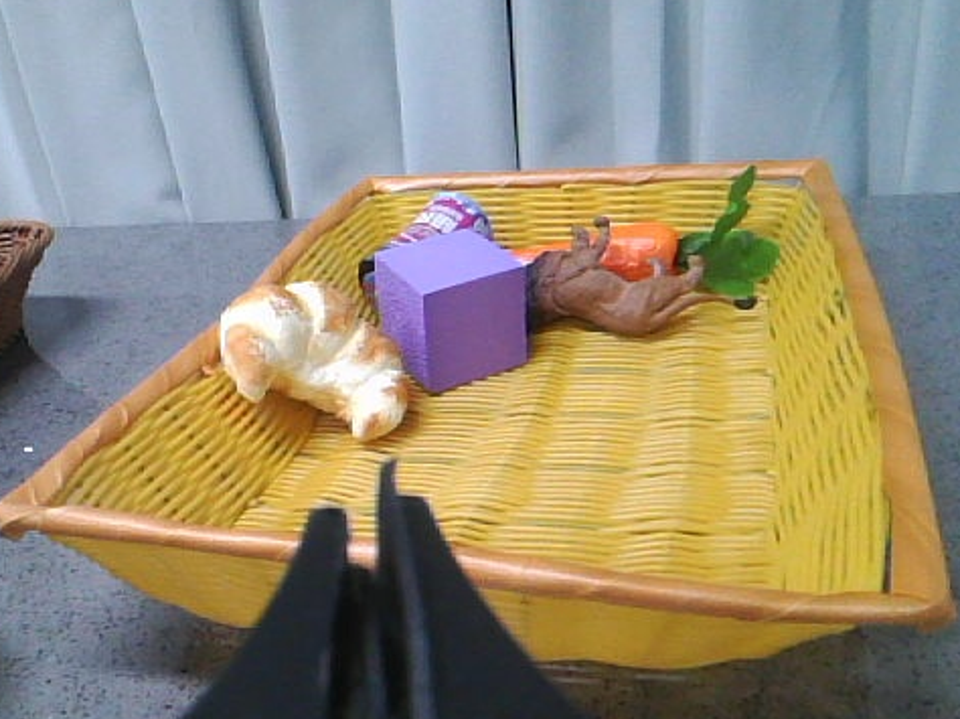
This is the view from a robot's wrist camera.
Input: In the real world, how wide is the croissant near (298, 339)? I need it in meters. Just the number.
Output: 0.056
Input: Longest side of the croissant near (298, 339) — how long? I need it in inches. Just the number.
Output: 3.7
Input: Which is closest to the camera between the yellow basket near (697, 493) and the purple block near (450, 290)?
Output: yellow basket
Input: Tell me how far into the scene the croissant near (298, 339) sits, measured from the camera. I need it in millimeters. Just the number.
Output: 464
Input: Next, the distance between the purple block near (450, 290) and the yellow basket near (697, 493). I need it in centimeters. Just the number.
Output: 14.9
